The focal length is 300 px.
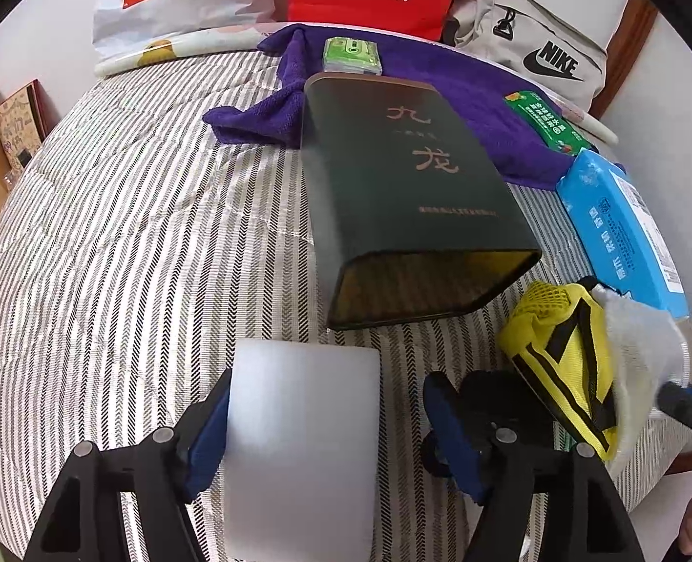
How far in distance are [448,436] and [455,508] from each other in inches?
2.46

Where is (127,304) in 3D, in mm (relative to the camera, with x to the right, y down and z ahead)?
(-109, 10, 121)

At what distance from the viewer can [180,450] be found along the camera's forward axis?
0.062m

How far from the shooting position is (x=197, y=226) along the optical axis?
14.9 centimetres

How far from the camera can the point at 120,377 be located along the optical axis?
0.345 feet

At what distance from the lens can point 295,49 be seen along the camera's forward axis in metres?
0.207

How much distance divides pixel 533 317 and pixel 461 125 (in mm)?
97

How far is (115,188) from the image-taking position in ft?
0.503

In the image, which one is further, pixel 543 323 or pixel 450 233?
pixel 543 323

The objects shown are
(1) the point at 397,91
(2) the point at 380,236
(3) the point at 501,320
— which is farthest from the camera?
(3) the point at 501,320

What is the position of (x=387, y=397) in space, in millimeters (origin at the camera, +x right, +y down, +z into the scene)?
(19, 51, 123)

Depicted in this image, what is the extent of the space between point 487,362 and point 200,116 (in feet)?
0.874

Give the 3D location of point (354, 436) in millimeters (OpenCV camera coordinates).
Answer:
(3, 48, 84)

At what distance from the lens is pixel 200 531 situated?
0.082m

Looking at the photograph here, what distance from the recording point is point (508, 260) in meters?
0.098

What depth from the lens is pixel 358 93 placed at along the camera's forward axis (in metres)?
0.122

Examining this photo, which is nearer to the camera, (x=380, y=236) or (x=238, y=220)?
(x=380, y=236)

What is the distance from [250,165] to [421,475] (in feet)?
0.647

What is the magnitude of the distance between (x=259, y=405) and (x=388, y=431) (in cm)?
6.1

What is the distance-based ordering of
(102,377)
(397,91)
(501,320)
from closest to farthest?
(102,377), (397,91), (501,320)

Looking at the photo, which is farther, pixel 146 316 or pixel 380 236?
pixel 146 316

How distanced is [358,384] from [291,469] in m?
0.035

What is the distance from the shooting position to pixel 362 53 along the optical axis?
223 mm
